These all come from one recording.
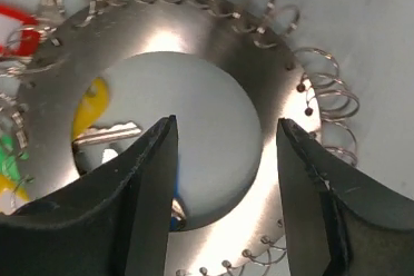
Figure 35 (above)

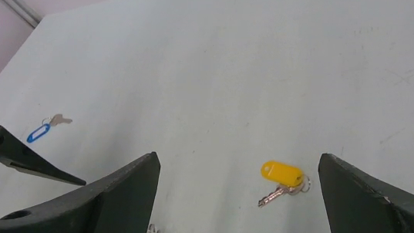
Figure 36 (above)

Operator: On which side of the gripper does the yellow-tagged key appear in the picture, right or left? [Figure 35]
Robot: Left.
